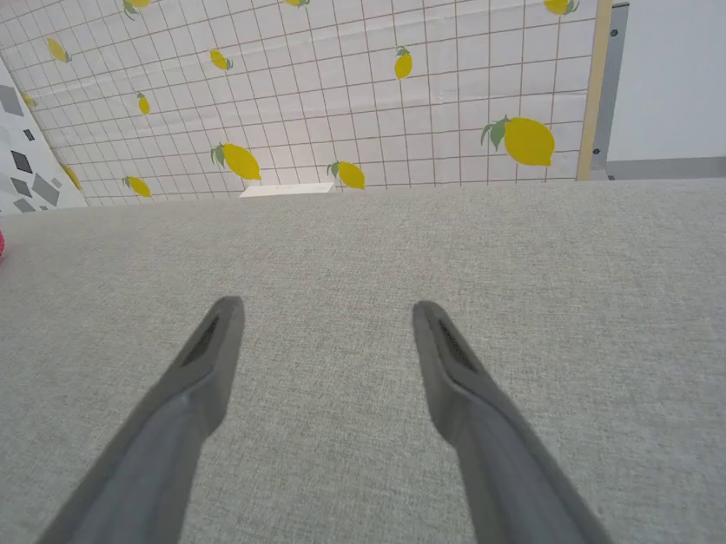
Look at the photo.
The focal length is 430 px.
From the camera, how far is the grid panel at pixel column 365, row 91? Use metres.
Roughly 0.773 metres from the viewpoint.
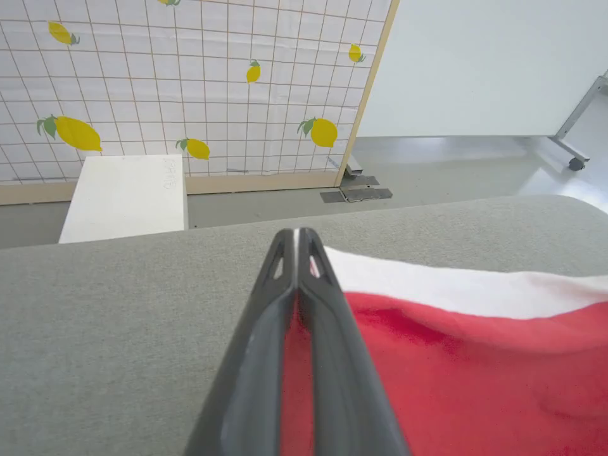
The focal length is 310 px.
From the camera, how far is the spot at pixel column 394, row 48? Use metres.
Roughly 0.889 metres from the viewpoint.
